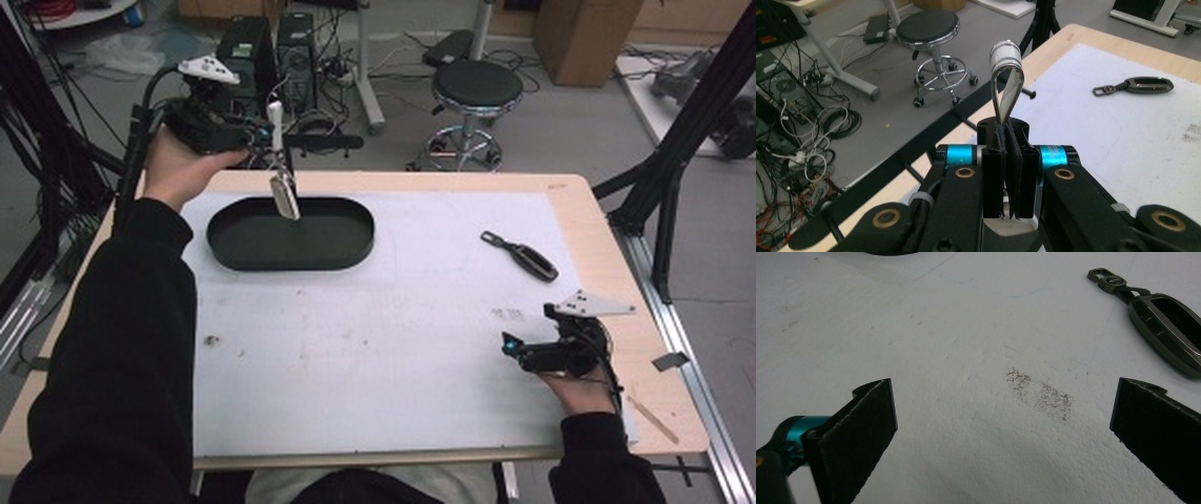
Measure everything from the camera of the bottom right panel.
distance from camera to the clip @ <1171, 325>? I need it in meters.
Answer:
0.17 m.
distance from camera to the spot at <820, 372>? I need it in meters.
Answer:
0.18 m.
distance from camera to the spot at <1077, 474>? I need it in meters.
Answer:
0.13 m.
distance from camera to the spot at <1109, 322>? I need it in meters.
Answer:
0.20 m.
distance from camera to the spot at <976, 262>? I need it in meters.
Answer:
0.28 m.
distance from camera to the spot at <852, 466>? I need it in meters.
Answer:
0.07 m.
